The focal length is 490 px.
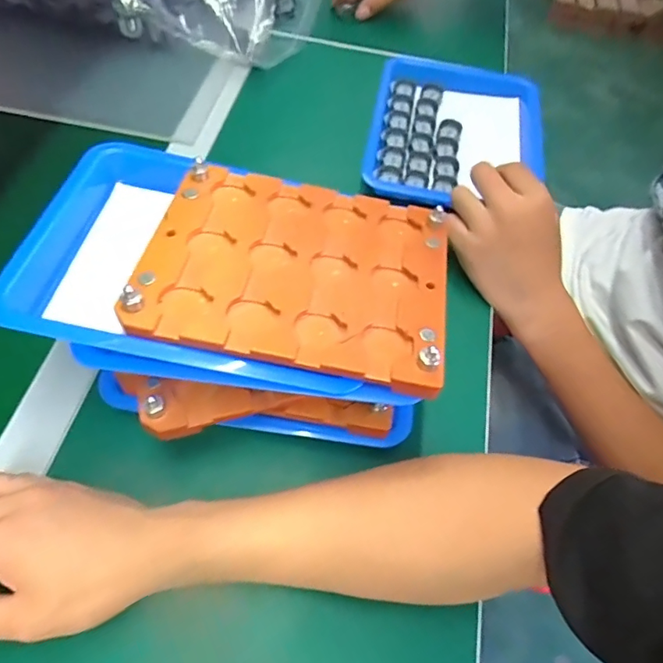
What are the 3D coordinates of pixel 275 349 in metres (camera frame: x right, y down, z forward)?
(-0.031, 0.010, 0.277)

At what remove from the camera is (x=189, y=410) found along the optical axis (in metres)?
0.30

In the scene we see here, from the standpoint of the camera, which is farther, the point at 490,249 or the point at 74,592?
the point at 490,249

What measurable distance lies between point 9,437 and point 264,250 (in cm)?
22.1

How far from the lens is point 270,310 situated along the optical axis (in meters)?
0.29

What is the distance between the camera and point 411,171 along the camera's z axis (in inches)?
19.38

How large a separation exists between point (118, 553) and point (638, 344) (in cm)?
48.8

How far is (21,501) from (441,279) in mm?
275

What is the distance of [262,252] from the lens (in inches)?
12.58

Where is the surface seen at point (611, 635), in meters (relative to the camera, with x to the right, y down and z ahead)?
(0.129, 0.140, 0.227)

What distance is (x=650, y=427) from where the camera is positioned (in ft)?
1.35

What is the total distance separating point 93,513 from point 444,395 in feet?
1.04

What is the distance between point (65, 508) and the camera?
266 millimetres

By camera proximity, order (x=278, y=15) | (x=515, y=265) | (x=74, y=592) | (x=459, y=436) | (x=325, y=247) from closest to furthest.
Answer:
1. (x=74, y=592)
2. (x=325, y=247)
3. (x=515, y=265)
4. (x=459, y=436)
5. (x=278, y=15)

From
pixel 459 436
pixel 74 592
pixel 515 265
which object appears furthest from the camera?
pixel 459 436

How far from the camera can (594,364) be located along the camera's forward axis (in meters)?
0.41

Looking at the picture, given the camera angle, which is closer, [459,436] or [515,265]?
[515,265]

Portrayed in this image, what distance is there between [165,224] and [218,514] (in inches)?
7.23

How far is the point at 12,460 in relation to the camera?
0.33 metres

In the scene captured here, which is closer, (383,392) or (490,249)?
(383,392)

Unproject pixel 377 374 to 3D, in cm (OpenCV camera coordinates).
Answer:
(2.6, 2.4, 27.6)

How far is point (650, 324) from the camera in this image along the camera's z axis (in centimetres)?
48.8

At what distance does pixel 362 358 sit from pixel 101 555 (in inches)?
6.76
